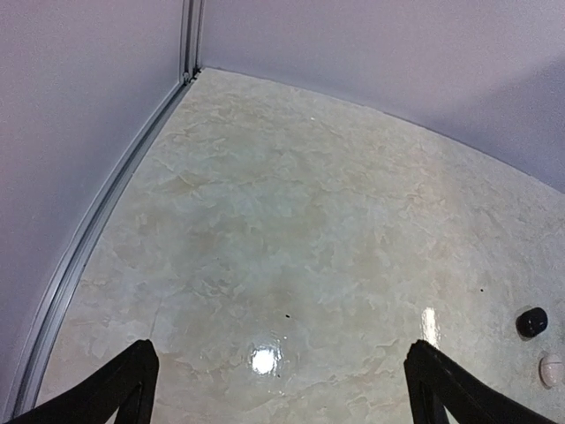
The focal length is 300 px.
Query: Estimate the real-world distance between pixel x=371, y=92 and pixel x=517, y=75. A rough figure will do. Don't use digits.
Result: thirty-three centimetres
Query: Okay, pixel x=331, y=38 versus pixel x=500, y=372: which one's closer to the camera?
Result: pixel x=500, y=372
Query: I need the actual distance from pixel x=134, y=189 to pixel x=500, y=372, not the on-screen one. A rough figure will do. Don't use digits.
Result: fifty centimetres
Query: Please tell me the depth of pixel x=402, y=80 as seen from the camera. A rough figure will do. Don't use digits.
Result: fifty-one centimetres
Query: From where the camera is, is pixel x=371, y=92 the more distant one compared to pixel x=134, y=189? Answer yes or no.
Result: yes
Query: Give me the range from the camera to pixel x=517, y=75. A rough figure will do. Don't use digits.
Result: forty-four centimetres
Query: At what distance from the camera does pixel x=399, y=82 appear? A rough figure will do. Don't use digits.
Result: fifty-two centimetres
